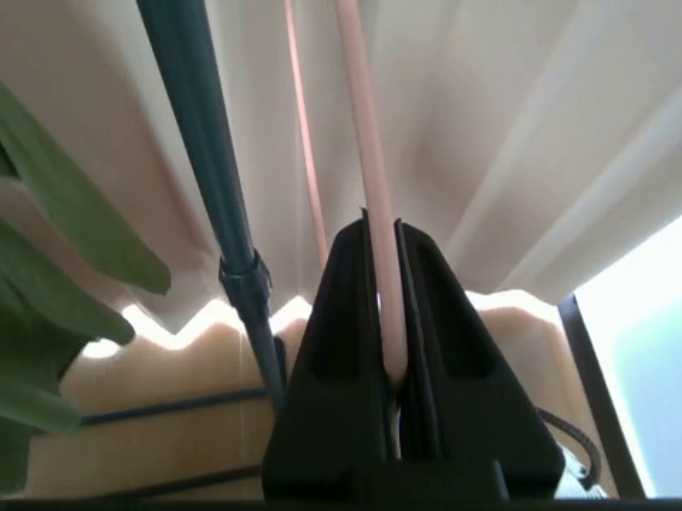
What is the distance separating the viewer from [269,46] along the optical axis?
466mm

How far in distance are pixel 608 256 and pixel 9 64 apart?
1.055 m

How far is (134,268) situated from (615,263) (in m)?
0.962

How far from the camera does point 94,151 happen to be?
52.2cm

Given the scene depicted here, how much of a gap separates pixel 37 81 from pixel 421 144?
482 millimetres

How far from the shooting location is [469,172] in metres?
0.806

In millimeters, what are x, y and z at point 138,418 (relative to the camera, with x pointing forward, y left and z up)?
(918, 401, -323)

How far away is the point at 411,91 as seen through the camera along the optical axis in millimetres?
578

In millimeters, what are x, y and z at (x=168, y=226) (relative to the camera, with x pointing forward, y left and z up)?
(701, 260, 44)

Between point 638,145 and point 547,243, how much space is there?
1.025ft

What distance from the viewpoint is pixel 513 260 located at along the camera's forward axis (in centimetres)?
109.5

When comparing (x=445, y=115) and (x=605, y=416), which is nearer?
(x=445, y=115)

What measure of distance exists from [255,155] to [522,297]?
0.851m

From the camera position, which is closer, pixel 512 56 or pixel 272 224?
pixel 512 56

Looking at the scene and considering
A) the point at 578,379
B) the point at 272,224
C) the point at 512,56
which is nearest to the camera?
the point at 512,56

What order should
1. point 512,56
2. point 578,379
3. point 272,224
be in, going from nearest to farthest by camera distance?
point 512,56 < point 272,224 < point 578,379

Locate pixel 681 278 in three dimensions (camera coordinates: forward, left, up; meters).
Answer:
(0.861, -0.646, -0.044)

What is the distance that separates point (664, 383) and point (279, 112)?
901 mm

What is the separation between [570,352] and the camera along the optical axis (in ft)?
3.782

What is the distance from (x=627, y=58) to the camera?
610 mm

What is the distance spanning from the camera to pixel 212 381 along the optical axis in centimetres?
95.9

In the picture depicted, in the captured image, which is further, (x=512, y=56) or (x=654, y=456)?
(x=654, y=456)

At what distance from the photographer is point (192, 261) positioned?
32.67 inches
